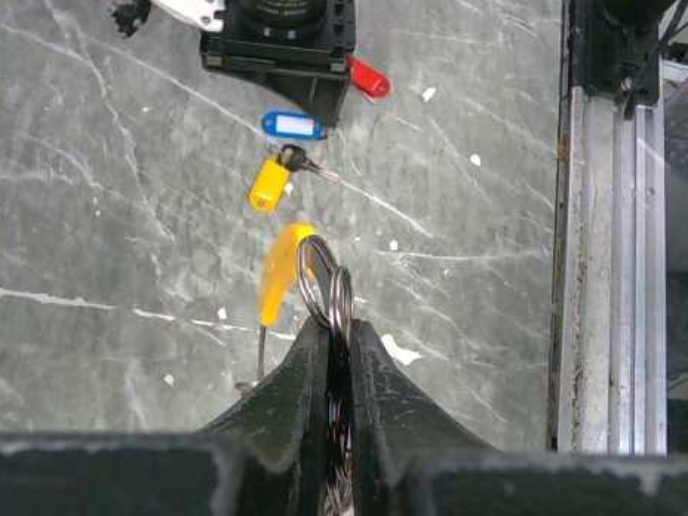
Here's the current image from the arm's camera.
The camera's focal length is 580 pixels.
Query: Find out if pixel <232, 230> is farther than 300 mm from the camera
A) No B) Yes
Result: B
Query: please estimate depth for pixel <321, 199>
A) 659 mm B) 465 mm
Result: B
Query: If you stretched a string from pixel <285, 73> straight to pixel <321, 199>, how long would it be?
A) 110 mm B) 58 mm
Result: A
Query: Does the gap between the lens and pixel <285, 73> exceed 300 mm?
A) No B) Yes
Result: B
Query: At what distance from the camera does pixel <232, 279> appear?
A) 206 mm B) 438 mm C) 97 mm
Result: B
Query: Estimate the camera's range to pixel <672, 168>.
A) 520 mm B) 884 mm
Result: A
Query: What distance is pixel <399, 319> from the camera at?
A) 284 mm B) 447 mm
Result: B
